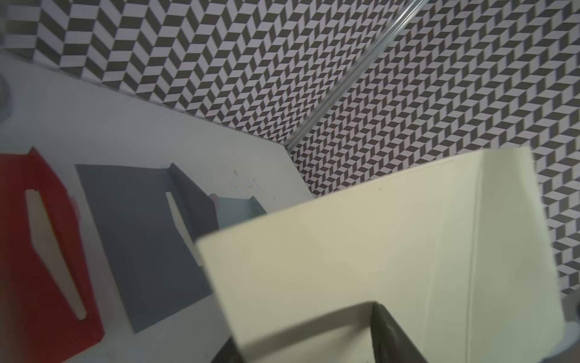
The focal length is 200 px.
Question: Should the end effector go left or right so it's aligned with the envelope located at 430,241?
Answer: right

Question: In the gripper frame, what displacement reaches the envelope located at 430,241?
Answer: right 58 mm, up 26 mm, forward 15 mm

